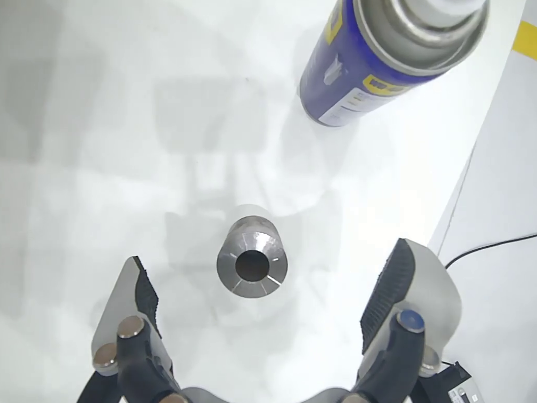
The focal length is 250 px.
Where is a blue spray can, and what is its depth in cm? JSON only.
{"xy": [404, 19], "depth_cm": 6.7}
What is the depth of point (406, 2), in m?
0.064
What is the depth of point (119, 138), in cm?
16.4
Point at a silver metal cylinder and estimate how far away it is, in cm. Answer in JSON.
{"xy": [252, 265], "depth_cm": 13.5}
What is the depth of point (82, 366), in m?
0.205
